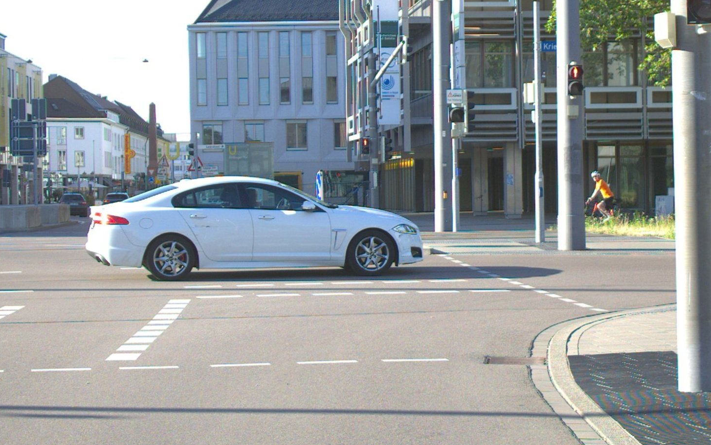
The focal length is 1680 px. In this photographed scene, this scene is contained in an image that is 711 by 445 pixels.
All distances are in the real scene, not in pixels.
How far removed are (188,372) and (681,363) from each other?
3.88 m

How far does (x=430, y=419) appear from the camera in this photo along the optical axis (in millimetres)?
10497

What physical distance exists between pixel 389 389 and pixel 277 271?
521 inches

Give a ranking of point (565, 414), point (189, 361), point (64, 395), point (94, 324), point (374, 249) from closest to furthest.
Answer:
point (565, 414)
point (64, 395)
point (189, 361)
point (94, 324)
point (374, 249)

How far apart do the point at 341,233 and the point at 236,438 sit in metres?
14.5

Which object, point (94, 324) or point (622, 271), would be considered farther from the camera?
point (622, 271)

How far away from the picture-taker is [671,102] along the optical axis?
66197mm

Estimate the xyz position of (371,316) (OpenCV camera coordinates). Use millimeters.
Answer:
(172, 999, 18104)

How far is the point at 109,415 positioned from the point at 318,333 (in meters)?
5.44

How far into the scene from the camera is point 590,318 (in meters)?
17.6

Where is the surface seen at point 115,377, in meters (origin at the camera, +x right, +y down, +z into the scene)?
(-1.79, 1.15, 12.52)

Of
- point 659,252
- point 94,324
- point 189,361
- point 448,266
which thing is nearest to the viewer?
point 189,361

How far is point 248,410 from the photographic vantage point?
10921 mm

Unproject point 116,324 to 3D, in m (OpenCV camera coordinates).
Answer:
(-2.46, 1.04, 17.22)

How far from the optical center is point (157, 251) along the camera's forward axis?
929 inches

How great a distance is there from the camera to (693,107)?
2653 inches

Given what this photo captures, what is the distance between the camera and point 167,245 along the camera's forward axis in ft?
77.4

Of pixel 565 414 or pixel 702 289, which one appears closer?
pixel 565 414

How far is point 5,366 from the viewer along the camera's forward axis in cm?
1315

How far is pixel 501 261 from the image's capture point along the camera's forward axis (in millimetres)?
26556

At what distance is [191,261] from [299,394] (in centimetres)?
1229

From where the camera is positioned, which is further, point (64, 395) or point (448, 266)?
point (448, 266)

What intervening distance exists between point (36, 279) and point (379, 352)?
1089 centimetres
